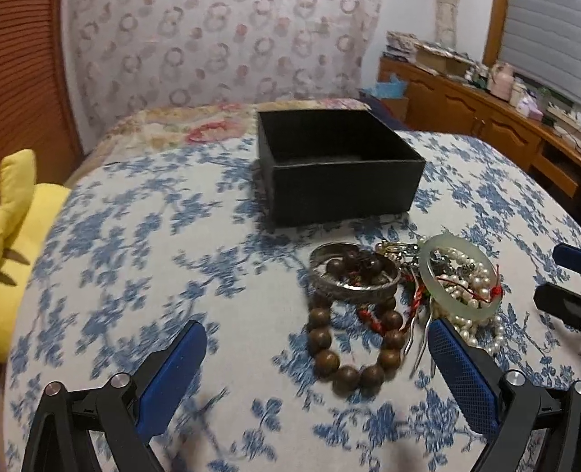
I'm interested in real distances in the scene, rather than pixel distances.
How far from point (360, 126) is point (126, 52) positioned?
2025 mm

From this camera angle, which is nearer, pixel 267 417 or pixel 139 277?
pixel 267 417

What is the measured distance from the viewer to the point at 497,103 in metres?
1.065

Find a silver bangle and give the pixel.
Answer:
[354, 275]

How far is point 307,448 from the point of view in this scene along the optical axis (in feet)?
0.358

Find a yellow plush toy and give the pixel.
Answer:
[7,252]

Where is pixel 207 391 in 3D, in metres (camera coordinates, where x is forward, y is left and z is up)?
(0.131, 0.048, -0.085)

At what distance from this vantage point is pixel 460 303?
14.6cm

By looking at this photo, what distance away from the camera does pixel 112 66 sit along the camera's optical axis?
4.598 ft

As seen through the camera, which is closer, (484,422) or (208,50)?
(484,422)

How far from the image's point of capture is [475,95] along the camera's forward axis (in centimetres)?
114.4

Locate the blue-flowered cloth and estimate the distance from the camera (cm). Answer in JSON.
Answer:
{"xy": [138, 252], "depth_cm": 20.5}

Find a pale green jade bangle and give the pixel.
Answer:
(460,277)

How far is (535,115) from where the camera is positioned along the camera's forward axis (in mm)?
916

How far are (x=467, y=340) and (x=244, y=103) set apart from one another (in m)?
2.141

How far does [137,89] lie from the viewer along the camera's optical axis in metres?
1.594

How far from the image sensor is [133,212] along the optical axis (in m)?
0.243

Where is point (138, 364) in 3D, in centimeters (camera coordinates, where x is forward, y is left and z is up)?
(13.9, 9.6, -7.7)

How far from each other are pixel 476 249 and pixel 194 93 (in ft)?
6.854

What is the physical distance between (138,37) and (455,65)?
2.138m

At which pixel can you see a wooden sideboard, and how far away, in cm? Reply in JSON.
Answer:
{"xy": [499, 126], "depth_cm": 105.5}

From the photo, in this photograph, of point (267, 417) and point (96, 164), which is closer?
point (267, 417)

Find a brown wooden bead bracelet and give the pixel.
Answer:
(345,356)
